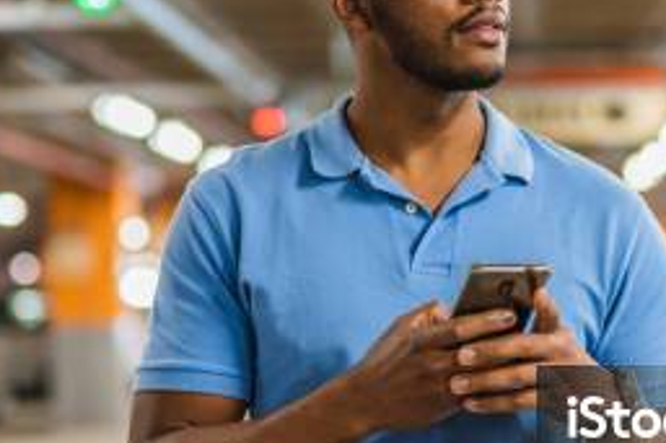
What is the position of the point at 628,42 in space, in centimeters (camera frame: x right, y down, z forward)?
(264, -160, 1598)

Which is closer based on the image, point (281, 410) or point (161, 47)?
point (281, 410)

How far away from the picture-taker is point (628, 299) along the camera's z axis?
5.90 ft

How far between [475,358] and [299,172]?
40cm

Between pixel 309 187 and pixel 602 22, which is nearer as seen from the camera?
pixel 309 187

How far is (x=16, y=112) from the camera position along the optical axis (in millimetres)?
17661

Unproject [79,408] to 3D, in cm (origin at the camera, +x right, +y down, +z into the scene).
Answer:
(-348, 256, 2464)

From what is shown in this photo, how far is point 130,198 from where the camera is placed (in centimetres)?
2781

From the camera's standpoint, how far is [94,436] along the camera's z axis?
21930mm

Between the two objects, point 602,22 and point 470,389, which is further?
point 602,22

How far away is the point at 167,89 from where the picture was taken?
53.7 feet

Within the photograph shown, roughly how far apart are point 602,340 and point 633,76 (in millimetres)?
12539

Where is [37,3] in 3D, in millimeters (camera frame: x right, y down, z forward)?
(-1711, -1261, 10488)

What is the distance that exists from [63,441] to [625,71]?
9.53 metres

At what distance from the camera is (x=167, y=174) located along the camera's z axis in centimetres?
2837

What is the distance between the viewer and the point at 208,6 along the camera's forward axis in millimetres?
13912

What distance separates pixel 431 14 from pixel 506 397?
424 mm

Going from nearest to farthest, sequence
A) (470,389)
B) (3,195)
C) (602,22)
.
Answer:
(470,389) < (602,22) < (3,195)

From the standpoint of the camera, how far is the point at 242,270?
1762mm

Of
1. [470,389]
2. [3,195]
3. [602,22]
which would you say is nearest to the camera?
[470,389]

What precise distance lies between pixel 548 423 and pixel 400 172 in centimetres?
35

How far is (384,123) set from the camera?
74.3 inches

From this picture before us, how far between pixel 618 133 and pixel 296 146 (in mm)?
12256
